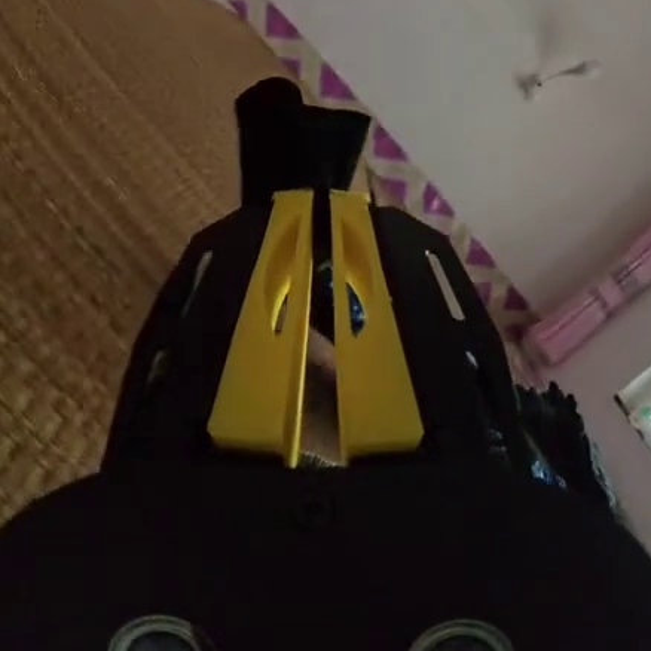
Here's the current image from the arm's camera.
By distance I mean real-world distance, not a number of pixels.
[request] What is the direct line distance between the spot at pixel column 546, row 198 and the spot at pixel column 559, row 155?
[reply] The distance is about 0.34 m.
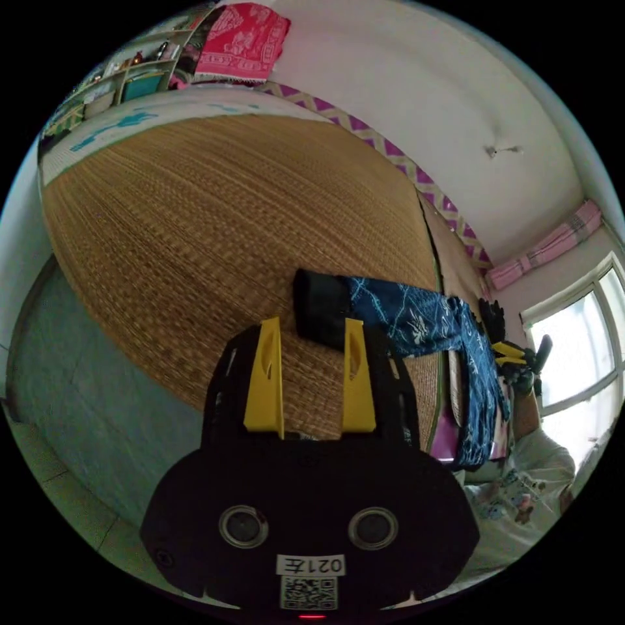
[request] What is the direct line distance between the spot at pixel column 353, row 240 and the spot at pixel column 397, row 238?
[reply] The distance is about 0.30 m.
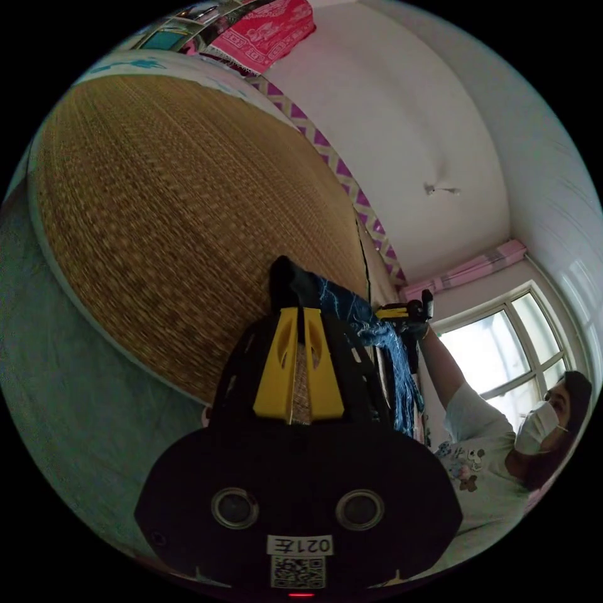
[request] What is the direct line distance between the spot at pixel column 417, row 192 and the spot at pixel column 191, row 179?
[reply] The distance is about 3.03 m.
